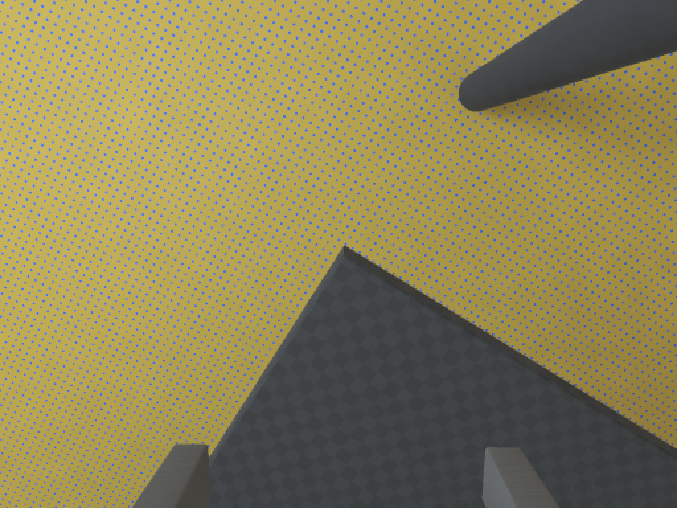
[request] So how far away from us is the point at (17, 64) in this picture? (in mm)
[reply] About 1094 millimeters from the camera.
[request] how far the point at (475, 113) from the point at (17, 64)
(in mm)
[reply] About 1104 millimeters, straight-line.
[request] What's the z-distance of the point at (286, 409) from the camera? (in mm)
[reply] 327 millimeters.
